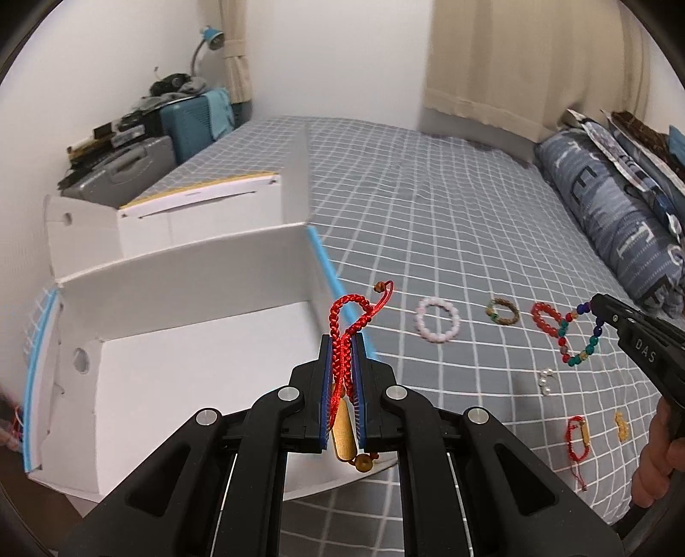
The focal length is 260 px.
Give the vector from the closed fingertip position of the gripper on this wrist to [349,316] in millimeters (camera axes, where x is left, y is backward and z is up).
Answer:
(-7, -64, 8)

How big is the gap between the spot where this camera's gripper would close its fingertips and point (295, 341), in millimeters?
182

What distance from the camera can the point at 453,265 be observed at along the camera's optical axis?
0.430 m

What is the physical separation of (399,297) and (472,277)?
0.151 meters

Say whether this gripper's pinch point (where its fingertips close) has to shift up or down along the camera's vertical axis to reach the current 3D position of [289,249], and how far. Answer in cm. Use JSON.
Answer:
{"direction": "up", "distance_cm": 6.9}

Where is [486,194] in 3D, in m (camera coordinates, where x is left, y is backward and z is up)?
(-0.468, -0.713, 0.277)

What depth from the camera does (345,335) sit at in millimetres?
122

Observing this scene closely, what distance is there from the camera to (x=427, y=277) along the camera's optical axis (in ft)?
1.311

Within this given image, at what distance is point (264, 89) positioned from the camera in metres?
1.003

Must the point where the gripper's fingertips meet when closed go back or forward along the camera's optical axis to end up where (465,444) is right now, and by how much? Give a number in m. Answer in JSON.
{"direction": "back", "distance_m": 0.072}

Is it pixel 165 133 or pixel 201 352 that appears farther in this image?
pixel 165 133

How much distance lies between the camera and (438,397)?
25.4 centimetres

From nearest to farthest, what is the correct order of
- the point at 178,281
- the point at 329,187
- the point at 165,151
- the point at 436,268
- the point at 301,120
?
the point at 178,281, the point at 436,268, the point at 329,187, the point at 165,151, the point at 301,120

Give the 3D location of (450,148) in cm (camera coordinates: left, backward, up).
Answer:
(-45.1, -91.0, 54.0)

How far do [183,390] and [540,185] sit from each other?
1252mm

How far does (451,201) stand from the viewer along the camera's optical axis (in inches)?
25.18

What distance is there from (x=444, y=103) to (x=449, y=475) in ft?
3.734

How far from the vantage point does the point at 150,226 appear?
1.282 ft

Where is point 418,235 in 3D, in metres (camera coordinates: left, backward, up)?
(-0.153, -0.495, 0.090)

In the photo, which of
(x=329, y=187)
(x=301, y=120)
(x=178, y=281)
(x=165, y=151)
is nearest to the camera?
(x=178, y=281)

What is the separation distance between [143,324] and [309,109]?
117.4 cm

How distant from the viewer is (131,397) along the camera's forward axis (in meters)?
0.215

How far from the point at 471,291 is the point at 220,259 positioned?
14.07 inches

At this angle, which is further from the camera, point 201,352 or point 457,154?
point 457,154

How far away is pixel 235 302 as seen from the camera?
302mm

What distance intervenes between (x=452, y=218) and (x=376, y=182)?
0.232 m

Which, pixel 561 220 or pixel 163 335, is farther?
pixel 561 220
